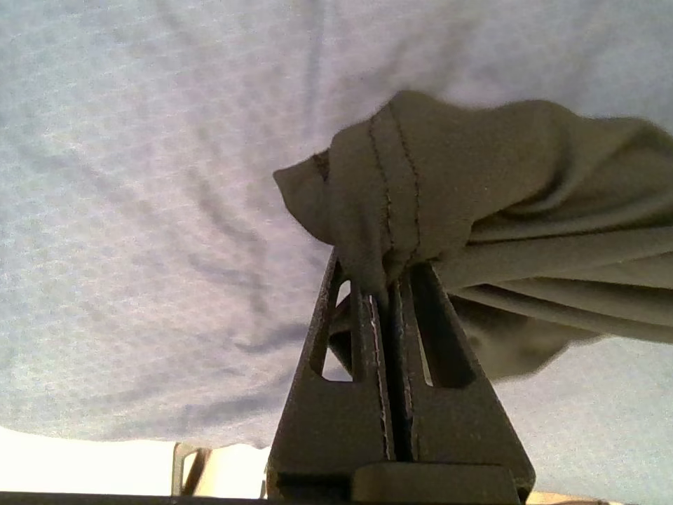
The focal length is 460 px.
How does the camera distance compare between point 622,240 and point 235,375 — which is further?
point 235,375

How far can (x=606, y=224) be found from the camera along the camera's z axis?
0.188 m

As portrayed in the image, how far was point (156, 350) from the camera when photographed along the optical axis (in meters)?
0.243

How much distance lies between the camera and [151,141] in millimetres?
202

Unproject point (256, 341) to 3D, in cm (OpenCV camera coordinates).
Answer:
(-4.4, 4.8, 24.3)

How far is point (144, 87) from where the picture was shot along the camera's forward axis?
194 mm

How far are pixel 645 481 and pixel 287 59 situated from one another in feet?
1.279

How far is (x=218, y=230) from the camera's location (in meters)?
0.220

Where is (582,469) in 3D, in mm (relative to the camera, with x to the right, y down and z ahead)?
(181, 160, 329)

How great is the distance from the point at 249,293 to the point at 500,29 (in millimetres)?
167

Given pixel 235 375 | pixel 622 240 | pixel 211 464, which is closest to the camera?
pixel 622 240

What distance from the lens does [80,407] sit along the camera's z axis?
261mm

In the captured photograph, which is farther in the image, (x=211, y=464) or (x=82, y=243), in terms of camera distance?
(x=211, y=464)

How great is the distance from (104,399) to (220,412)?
0.067 meters

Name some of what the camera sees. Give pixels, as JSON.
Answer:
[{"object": "garment", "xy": [518, 211]}]

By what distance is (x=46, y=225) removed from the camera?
0.696ft

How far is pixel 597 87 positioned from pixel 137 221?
8.65 inches

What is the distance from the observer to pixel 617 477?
338mm
